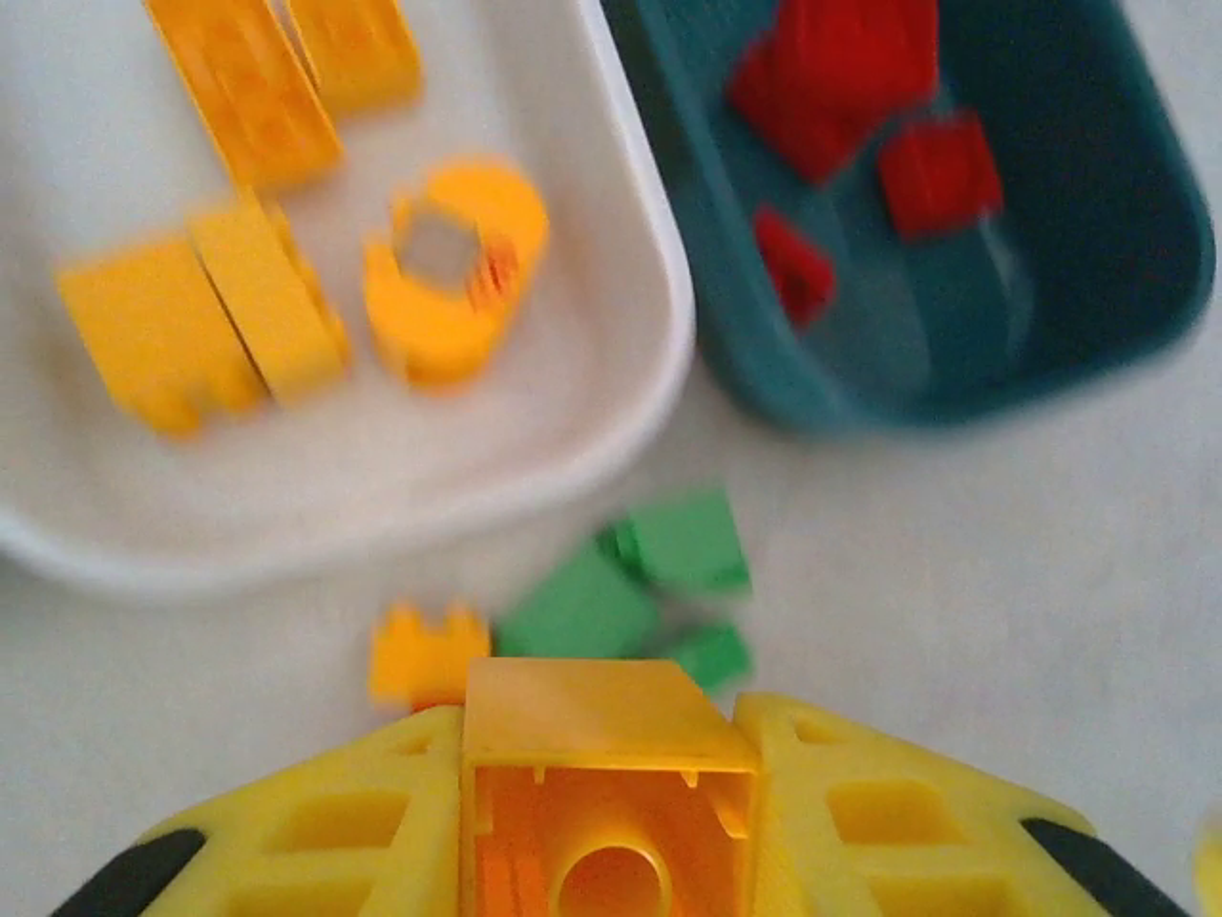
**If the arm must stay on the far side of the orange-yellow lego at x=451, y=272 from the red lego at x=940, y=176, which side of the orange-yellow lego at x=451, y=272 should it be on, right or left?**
left

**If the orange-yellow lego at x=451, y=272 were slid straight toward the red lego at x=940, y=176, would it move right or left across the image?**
right

